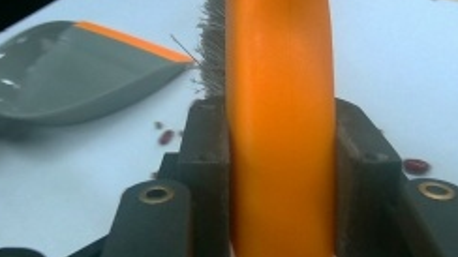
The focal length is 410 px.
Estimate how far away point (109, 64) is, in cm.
38.2
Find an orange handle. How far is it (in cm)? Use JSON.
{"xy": [278, 68], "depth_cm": 7.7}
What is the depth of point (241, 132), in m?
0.083
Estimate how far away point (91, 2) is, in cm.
48.4
